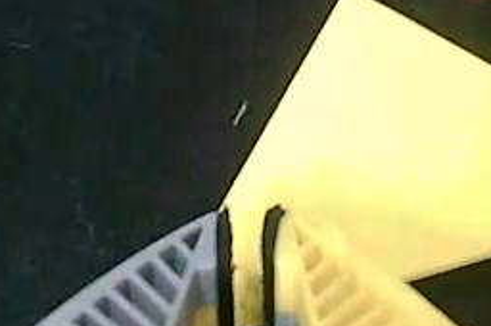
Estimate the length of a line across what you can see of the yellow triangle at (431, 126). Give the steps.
Real span: about 4.1 cm
Edges: (398, 13), (471, 262)
Span in pixels = sqrt((471 - 398)^2 + (262 - 13)^2) = 259 px
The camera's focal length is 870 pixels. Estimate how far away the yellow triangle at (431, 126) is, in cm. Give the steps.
Distance from the camera = focal length * real span / span in pixels = 870 * 4.1 / 259 = 13.8 cm
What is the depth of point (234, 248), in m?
0.14
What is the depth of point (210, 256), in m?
0.12
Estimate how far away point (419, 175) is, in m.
0.14
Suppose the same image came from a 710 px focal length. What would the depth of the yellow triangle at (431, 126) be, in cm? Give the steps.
Distance from the camera = focal length * real span / span in pixels = 710 * 4.1 / 259 = 11.2 cm
